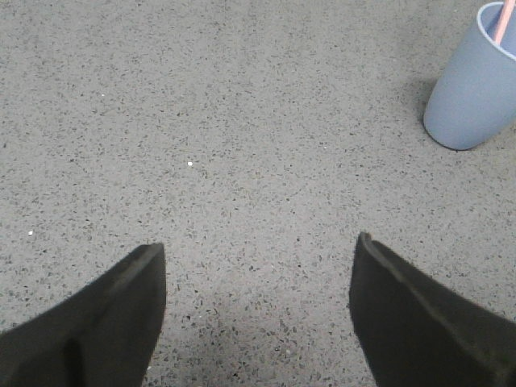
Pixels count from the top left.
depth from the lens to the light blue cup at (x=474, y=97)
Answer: Approximately 30.3 cm.
